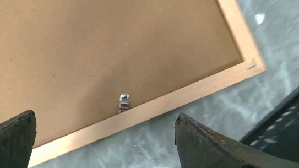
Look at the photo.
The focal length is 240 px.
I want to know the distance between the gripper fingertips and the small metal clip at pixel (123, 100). 0.074 meters.
